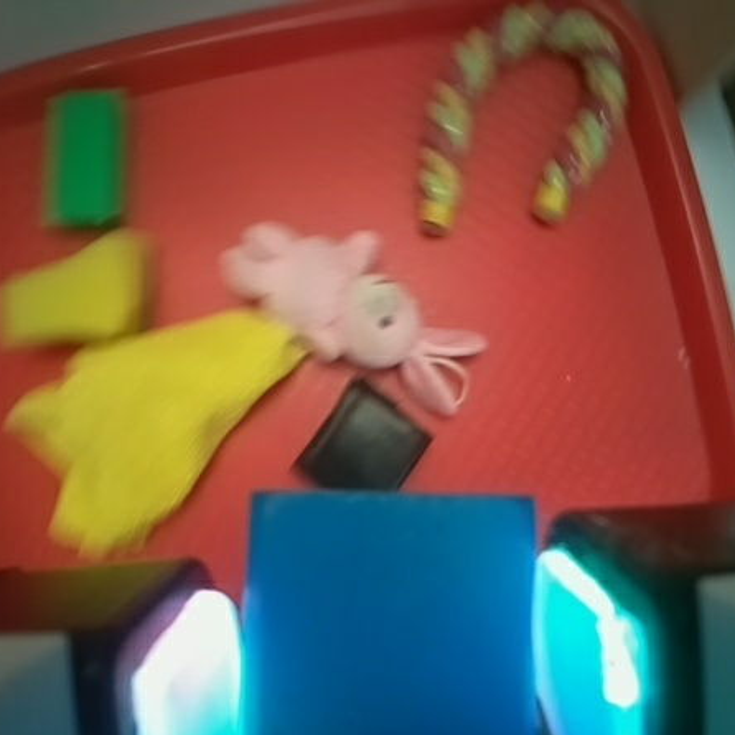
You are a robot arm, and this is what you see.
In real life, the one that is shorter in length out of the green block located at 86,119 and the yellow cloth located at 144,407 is the green block.
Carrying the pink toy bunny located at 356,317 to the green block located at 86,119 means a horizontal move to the left in the frame.
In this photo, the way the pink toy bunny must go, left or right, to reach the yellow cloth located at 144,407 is left.
